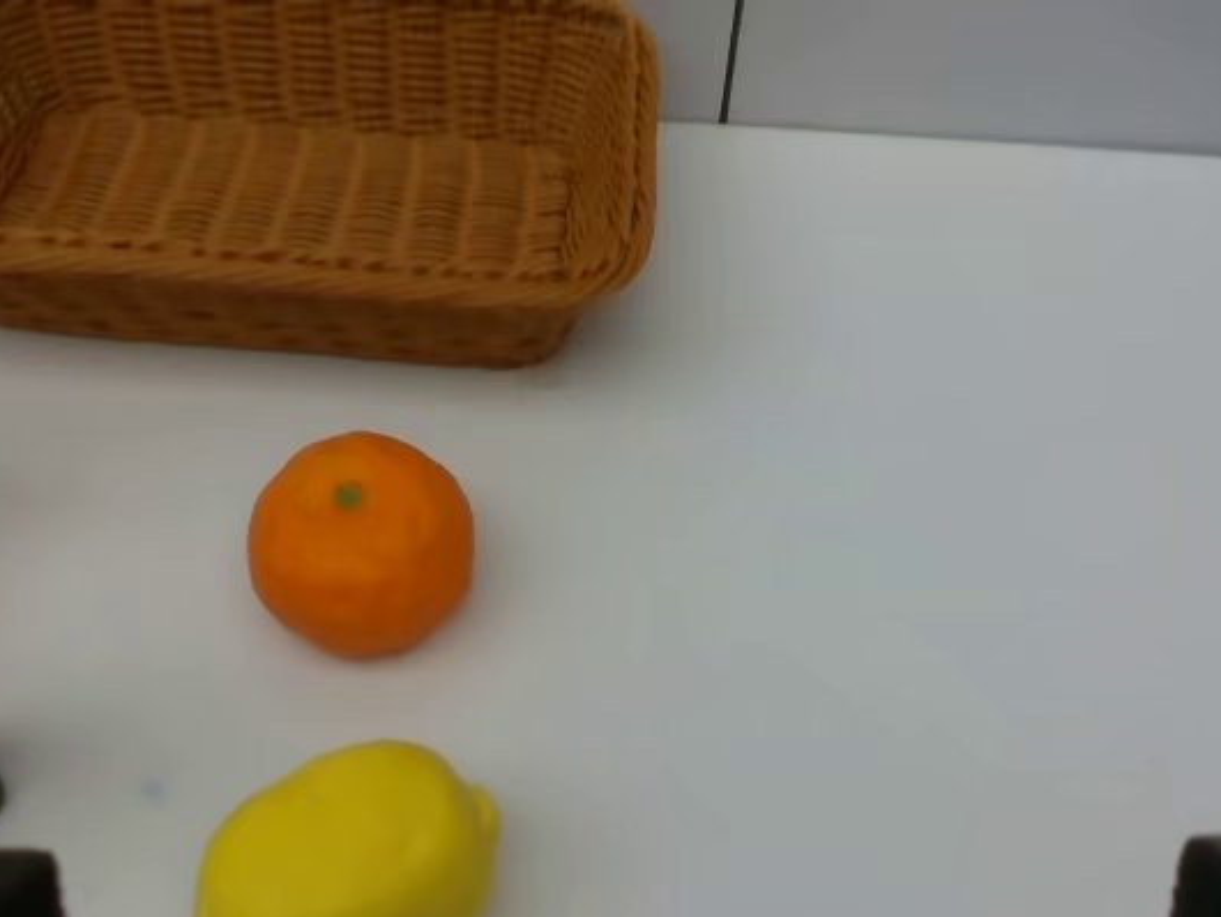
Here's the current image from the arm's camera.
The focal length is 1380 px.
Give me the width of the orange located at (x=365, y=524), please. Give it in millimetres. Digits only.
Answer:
72
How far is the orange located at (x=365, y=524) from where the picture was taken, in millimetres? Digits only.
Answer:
434
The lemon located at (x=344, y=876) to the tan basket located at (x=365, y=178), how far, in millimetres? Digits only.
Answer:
355
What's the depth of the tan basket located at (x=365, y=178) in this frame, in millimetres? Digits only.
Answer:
609
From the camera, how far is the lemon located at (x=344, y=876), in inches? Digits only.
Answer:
14.1
